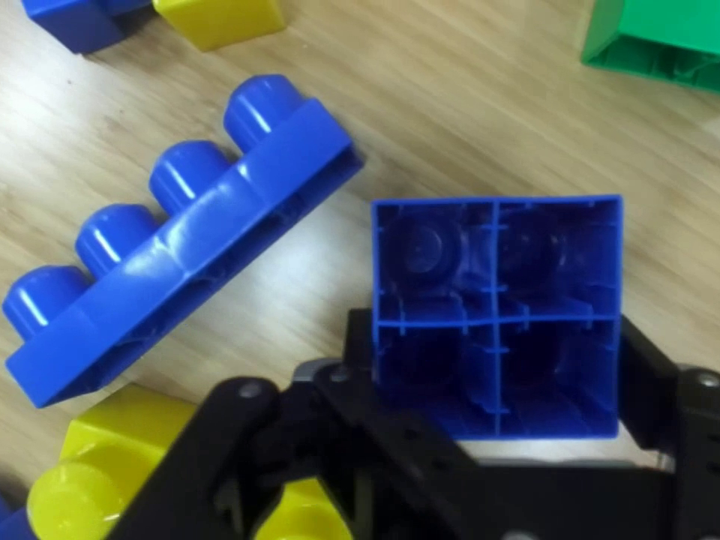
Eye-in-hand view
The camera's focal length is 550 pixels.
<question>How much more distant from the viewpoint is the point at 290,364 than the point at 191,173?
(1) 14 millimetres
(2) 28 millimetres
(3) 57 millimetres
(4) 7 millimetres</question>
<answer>2</answer>
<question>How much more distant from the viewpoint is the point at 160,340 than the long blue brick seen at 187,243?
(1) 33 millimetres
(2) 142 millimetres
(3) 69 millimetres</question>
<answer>1</answer>
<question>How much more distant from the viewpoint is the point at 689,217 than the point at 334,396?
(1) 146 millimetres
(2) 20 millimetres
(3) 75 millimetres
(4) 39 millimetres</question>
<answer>3</answer>
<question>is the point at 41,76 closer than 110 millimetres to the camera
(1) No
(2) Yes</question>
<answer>1</answer>
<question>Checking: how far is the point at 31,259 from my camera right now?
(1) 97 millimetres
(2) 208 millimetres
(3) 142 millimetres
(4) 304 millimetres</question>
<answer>2</answer>
